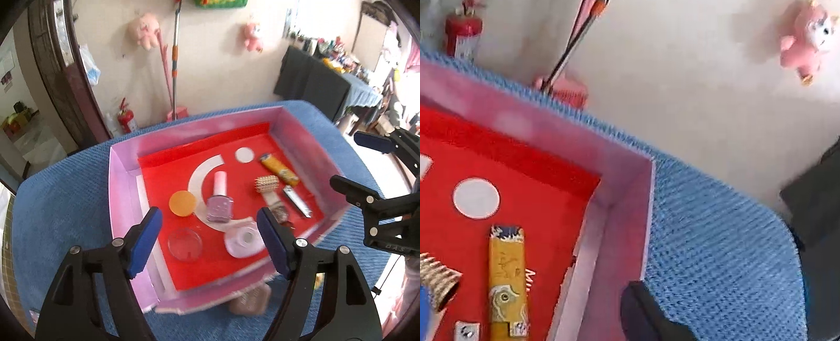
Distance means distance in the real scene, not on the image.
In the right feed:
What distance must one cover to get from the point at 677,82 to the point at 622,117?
0.833ft

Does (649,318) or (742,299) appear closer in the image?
(649,318)

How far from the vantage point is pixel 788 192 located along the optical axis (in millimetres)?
1422

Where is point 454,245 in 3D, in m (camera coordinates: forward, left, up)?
(0.211, 0.108, -0.047)

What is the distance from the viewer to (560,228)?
0.829 ft

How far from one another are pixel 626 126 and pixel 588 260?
114.6 cm

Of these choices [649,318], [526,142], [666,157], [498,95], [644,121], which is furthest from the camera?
[644,121]

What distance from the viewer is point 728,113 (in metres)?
1.26

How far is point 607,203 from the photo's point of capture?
271mm

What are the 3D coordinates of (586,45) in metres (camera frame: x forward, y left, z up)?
(1.156, 0.126, 0.403)

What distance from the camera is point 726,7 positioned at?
1.00 m

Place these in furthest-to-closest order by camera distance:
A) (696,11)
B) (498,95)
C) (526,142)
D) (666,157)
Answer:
1. (696,11)
2. (666,157)
3. (526,142)
4. (498,95)

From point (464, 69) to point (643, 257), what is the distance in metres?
0.25

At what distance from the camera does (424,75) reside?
0.704 feet

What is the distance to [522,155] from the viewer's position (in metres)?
0.25

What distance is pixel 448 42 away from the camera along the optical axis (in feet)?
3.55

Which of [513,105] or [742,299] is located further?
[742,299]

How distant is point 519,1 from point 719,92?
2.325 feet

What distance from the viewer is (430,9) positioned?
3.362 ft

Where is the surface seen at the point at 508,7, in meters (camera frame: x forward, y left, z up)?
(1.093, 0.365, 0.540)

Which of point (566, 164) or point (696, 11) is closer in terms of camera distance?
point (566, 164)

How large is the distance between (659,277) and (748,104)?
106.6 centimetres

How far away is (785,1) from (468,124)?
40.89 inches
